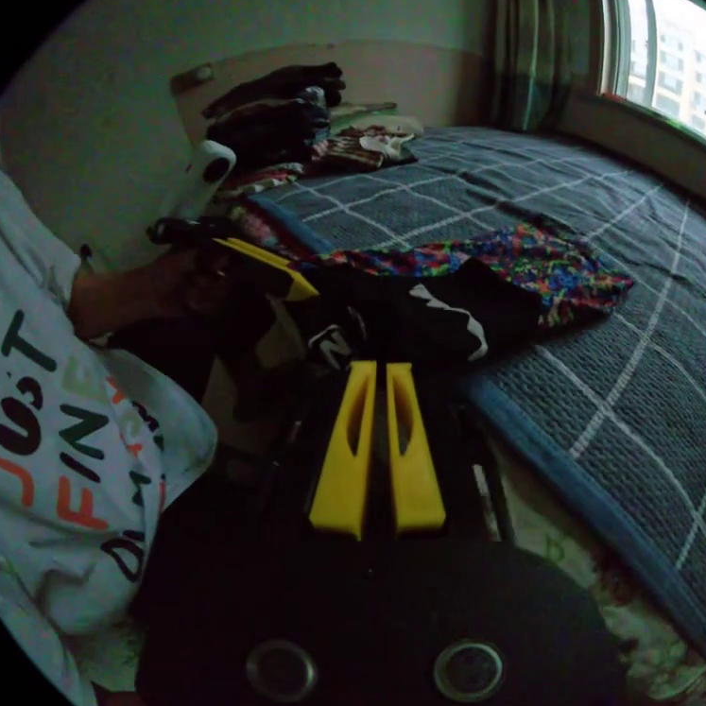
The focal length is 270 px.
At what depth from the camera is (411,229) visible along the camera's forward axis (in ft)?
1.336

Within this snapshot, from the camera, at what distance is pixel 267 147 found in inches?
24.71

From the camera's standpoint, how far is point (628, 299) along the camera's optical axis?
25.3 cm

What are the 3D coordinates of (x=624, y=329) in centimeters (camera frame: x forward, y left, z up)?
(22.6, -34.7, 3.8)

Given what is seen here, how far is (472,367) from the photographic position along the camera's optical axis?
0.775 ft

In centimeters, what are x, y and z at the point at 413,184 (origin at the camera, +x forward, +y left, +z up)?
(53.8, -12.7, 39.1)

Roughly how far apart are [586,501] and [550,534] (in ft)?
0.137

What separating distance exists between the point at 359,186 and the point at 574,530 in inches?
27.86

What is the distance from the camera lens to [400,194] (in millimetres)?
506

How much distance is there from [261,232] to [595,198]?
33.56 inches

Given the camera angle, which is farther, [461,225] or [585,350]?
[461,225]

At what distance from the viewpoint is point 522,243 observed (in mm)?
344

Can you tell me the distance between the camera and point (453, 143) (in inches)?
32.86

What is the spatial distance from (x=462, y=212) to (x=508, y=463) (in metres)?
0.443

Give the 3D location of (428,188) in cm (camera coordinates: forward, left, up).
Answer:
(51.5, -15.6, 37.0)

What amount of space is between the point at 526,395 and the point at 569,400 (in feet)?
0.153

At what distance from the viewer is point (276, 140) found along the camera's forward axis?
61.2 cm

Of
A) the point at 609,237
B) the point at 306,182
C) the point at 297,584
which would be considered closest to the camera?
the point at 297,584

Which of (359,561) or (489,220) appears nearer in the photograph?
(359,561)

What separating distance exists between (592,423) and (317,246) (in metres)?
0.428

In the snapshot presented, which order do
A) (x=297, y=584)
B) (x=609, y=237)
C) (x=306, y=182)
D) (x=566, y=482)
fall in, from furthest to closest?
(x=306, y=182) > (x=609, y=237) > (x=566, y=482) > (x=297, y=584)

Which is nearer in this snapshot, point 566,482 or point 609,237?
point 566,482

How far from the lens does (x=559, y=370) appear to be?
0.218m
